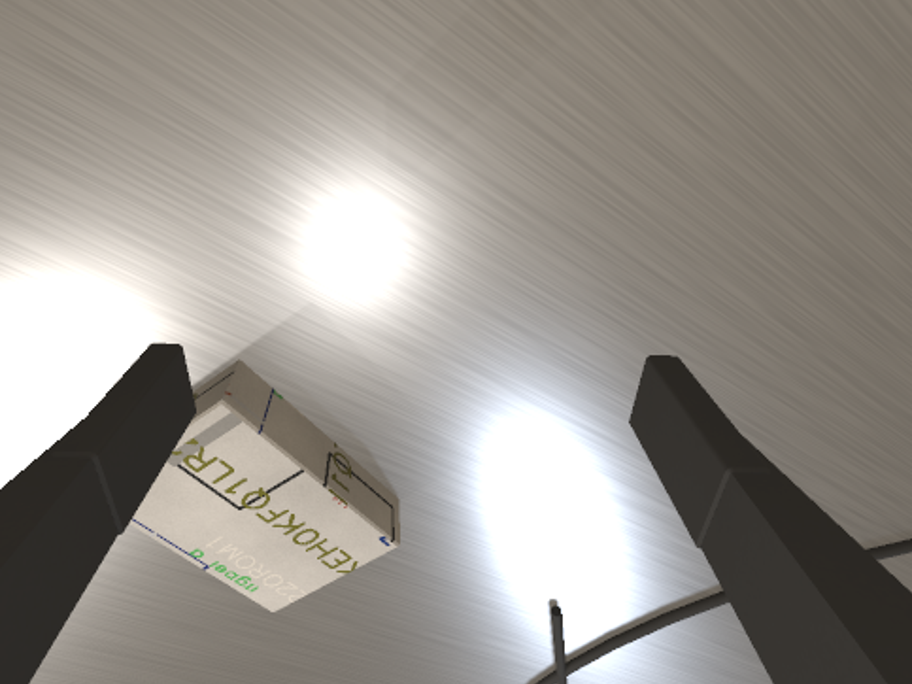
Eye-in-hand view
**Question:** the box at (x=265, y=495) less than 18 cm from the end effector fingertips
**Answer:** Yes

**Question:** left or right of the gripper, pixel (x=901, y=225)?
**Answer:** Right

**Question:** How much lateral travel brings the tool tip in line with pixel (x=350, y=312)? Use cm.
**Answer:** Left by 2.0 cm

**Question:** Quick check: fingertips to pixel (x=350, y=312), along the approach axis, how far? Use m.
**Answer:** 0.044 m

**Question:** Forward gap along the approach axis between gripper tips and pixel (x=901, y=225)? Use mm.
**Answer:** 55 mm

